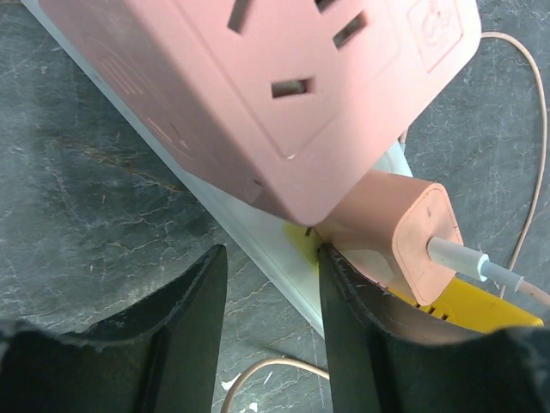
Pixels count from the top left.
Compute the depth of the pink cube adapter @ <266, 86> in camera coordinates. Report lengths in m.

The depth is 0.059 meters.

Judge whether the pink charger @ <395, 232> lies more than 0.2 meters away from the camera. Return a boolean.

false

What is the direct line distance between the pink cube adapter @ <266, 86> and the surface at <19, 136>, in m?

About 0.094 meters apart.

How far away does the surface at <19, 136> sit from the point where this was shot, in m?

About 0.113 meters.

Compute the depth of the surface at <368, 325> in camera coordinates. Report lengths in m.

That's 0.074 meters.

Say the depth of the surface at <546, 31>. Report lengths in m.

0.256 meters.

